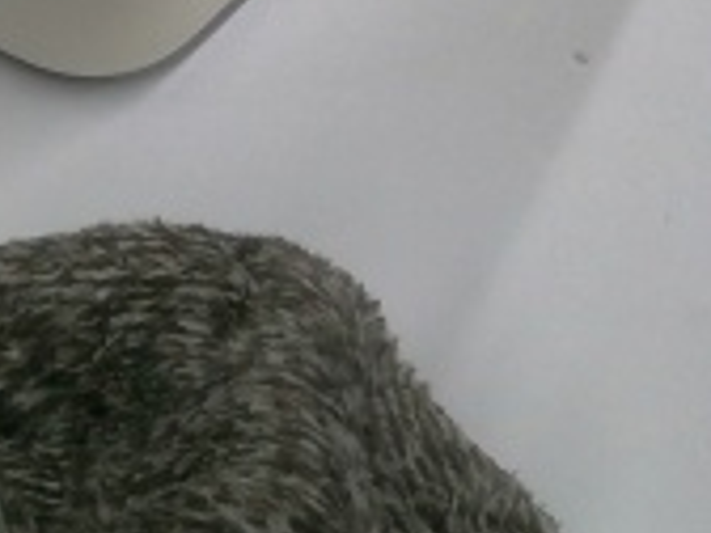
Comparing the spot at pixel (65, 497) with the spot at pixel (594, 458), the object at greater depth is the spot at pixel (594, 458).
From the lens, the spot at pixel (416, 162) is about 232mm away.
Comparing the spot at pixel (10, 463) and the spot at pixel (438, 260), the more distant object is the spot at pixel (438, 260).
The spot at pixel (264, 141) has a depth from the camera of 226mm.
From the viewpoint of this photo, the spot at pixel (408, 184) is 228mm away.
